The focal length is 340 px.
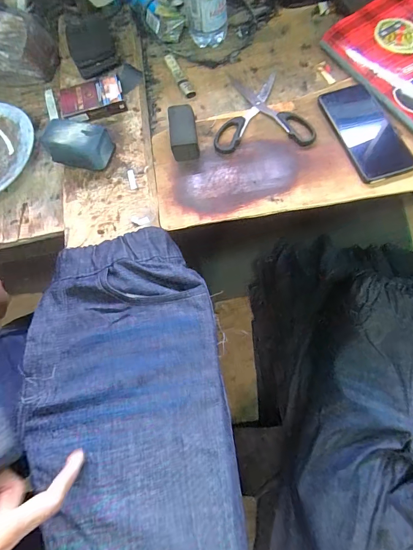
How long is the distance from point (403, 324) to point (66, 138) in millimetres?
619

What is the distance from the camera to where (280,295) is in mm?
1102

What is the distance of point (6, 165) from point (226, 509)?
1.722 feet

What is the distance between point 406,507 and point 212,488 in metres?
0.460

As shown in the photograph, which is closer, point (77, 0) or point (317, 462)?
point (77, 0)

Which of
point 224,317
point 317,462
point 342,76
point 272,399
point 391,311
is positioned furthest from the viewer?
point 224,317

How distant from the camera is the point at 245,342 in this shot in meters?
1.198

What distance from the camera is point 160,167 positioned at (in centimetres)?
48.1

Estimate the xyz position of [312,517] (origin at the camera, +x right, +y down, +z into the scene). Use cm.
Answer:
(19.9, 44.6, 67.6)

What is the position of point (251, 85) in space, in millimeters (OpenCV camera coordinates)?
(73, -308, 513)

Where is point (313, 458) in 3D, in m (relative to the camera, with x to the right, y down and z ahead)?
(0.206, 0.345, 0.680)

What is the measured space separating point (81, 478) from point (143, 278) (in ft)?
0.670

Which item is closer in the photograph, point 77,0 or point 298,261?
point 77,0

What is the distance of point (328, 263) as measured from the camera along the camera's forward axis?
949mm

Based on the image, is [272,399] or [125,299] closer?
[125,299]

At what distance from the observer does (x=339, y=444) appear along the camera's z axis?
2.156 ft

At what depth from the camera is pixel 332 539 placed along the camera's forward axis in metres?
0.645

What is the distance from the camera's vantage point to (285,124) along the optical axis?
18.58 inches

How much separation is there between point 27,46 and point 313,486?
3.008ft

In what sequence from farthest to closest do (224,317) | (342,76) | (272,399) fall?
(224,317)
(272,399)
(342,76)

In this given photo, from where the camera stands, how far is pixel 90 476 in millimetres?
363

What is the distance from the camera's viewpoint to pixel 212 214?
450 mm

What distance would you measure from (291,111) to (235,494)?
1.595 ft
